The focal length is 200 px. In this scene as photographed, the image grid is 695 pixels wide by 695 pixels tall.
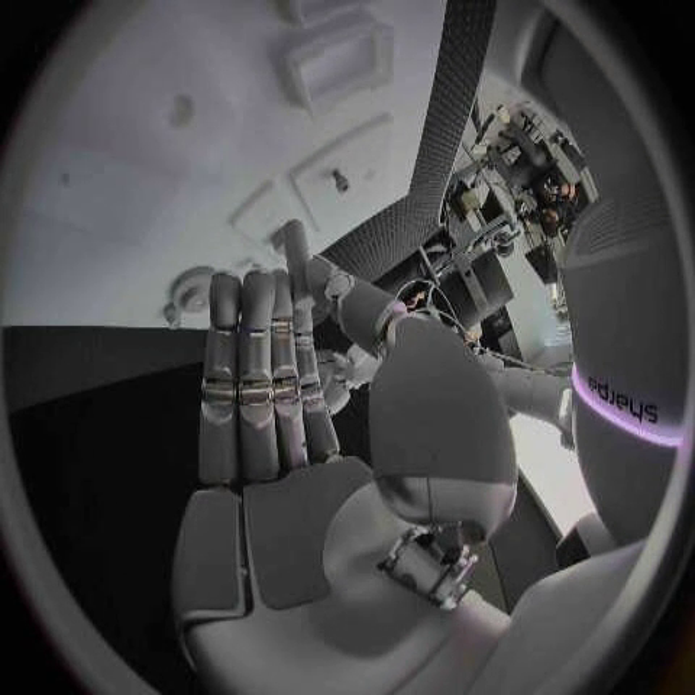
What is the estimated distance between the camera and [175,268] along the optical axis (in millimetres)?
147

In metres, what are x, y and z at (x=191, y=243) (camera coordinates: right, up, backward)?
(-0.142, 0.077, -0.141)

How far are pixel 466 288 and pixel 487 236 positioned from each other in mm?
379

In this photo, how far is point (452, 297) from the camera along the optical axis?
44.55 inches

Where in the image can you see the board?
(116, 131)

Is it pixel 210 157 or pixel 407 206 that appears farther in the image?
pixel 407 206

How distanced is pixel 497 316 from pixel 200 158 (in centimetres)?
380.2

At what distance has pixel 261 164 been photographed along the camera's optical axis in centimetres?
12.5

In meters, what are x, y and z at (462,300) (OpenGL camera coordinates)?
(0.776, 0.237, -1.100)

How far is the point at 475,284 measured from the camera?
3.342ft

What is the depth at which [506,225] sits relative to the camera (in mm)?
951

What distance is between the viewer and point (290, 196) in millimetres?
173

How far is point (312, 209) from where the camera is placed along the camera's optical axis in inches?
8.15

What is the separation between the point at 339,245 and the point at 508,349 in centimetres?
373.0

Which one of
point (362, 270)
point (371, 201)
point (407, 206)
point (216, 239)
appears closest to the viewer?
point (216, 239)

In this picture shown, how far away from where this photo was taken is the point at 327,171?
0.167 m

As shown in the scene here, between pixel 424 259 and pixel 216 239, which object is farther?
pixel 424 259

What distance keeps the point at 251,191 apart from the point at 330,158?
0.079 meters
